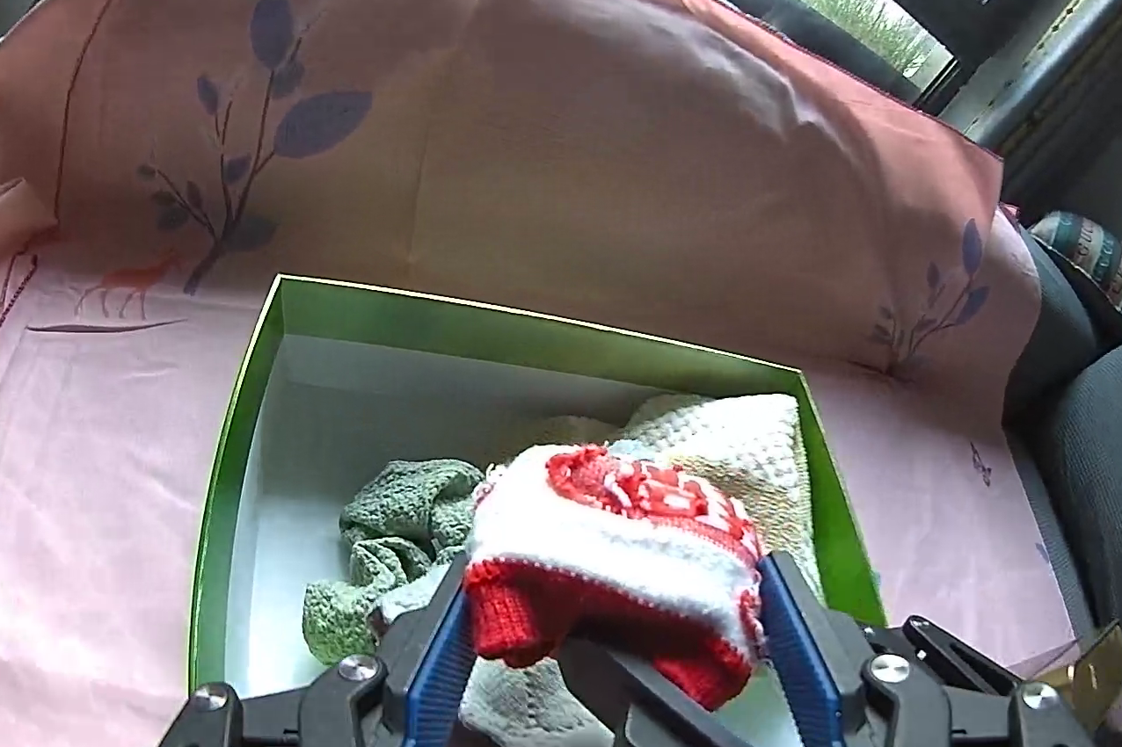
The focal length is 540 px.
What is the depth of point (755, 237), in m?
0.382
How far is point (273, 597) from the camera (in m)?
0.175
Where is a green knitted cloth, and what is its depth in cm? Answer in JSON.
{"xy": [409, 519], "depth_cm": 18.9}
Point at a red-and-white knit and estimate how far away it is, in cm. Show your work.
Pixel: (638, 551)
Edge pixels: (471, 537), (758, 599)
Apparent size = sqrt((758 - 471)**2 + (599 - 537)**2) = 294 px
True size ~ 6.0 cm
Depth = focal length * true size / apparent size = 540 * 6.0 / 294 = 11.0 cm
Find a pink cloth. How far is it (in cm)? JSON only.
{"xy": [433, 103], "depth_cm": 25.8}
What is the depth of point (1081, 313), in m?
0.675
